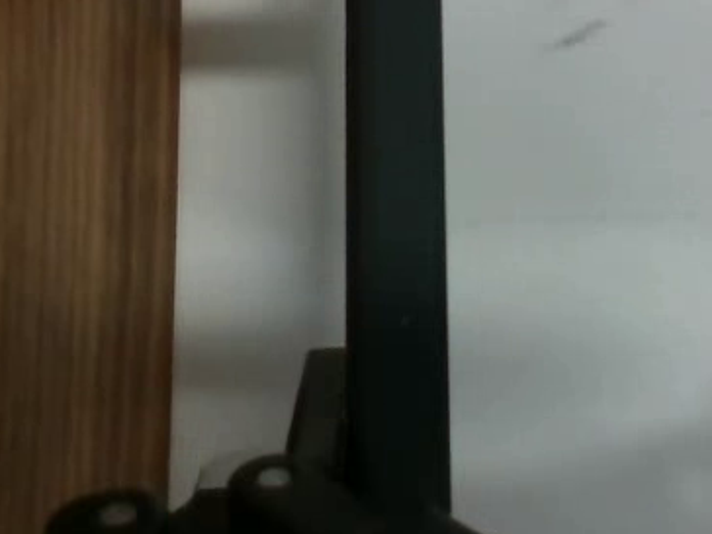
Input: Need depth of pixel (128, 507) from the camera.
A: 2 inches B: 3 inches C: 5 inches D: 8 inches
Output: C
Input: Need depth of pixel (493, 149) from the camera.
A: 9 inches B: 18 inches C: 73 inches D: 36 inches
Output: A
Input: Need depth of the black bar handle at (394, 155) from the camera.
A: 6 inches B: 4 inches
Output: A
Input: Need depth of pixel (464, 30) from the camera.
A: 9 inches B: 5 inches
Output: A
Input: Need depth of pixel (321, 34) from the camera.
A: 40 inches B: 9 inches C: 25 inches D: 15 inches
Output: B
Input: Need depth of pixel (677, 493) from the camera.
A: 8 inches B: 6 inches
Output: A
